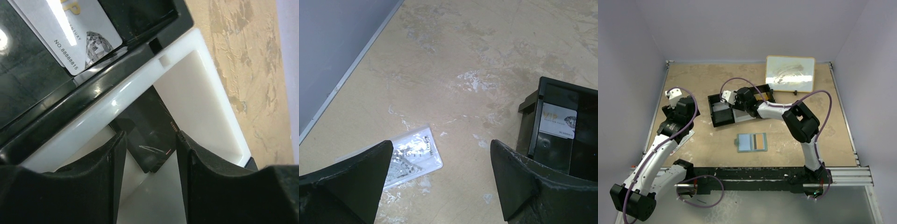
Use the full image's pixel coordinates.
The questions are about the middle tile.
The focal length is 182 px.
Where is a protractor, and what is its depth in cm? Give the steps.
Position in the image: (406, 157)
Opposite edges: (398, 136), (414, 178)
Size in the image = sqrt((414 - 398)^2 + (178 - 136)^2) = 45 px
Actual size: about 7.9 cm
Distance = focal length * actual size / size in the image = 182 * 7.9 / 45 = 32.0 cm
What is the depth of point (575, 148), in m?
0.32
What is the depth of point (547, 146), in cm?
32.5
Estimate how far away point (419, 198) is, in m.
0.31
